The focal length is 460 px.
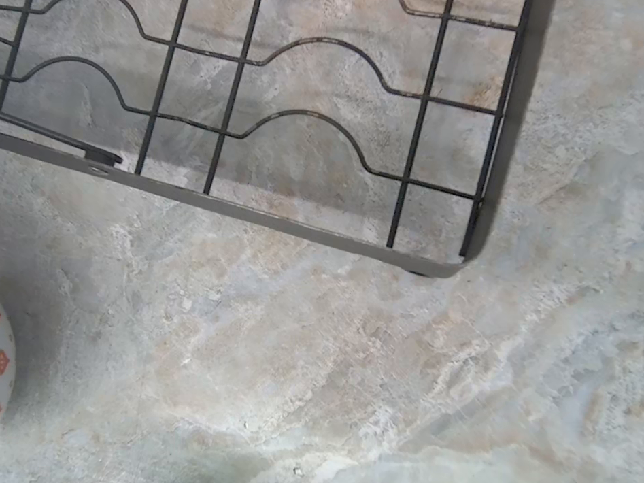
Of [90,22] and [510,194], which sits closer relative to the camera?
[510,194]

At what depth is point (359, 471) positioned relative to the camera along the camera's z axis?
22.0 cm

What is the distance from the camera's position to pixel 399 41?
23.8cm

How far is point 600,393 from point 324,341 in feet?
0.427

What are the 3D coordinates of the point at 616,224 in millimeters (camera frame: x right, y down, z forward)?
(137, -7, 216)

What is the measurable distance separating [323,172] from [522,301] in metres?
0.114

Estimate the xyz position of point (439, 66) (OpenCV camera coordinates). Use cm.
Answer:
(5.8, -8.1, 23.4)

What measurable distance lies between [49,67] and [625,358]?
338 millimetres

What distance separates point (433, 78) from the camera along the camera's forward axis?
234 millimetres

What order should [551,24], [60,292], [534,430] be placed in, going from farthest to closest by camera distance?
[60,292], [551,24], [534,430]

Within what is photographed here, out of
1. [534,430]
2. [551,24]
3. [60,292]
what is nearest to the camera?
[534,430]

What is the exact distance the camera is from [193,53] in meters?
0.256

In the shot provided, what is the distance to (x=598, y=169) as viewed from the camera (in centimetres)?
22.0

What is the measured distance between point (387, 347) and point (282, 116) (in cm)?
12.4

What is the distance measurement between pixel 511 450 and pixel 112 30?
29.7cm

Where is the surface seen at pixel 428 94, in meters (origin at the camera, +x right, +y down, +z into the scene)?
(0.053, -0.068, 0.234)

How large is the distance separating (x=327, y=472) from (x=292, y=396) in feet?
0.127

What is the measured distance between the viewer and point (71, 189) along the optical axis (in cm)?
26.3

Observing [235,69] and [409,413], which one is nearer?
[409,413]

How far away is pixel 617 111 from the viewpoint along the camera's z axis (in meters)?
0.222

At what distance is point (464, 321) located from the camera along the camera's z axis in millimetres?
222

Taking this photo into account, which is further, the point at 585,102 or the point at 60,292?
the point at 60,292

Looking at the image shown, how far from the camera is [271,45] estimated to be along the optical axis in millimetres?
248
